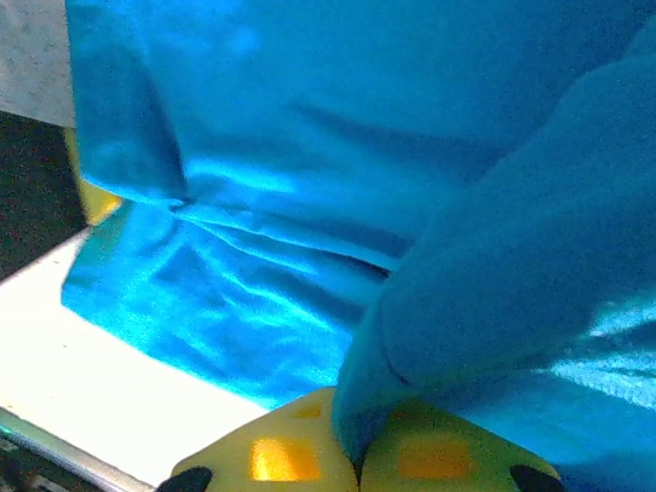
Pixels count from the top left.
(1) The spot at [147, 21] is it farther from camera than the spot at [111, 441]?
Solution: no
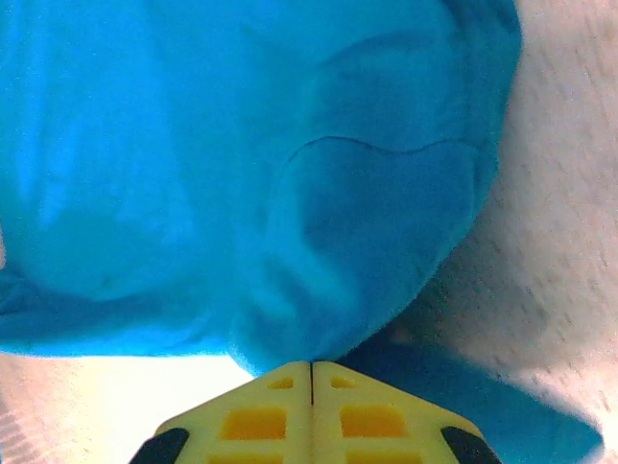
(2) The spot at [262, 404] is it farther from camera than the spot at [481, 385]?
Solution: no
